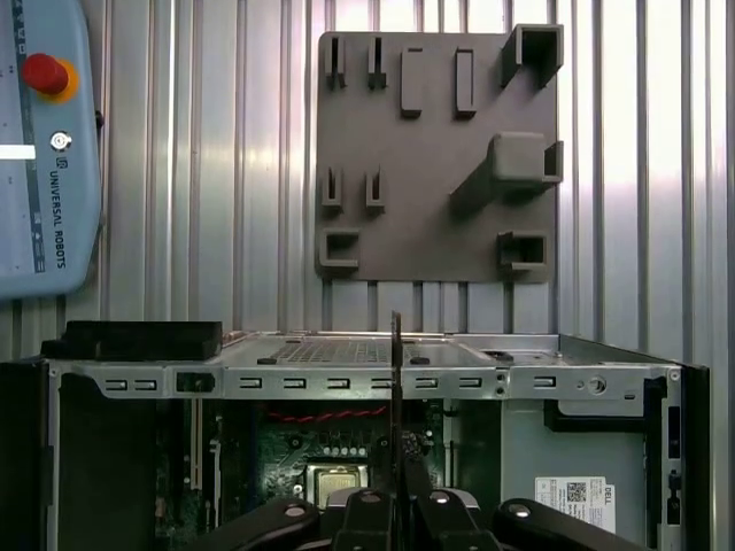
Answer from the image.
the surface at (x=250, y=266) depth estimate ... 39.9 cm
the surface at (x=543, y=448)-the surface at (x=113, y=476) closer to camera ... the surface at (x=543, y=448)
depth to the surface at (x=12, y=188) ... 36.8 cm
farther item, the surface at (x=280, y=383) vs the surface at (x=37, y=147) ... the surface at (x=37, y=147)
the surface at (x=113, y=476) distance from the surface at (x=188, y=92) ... 31.6 cm
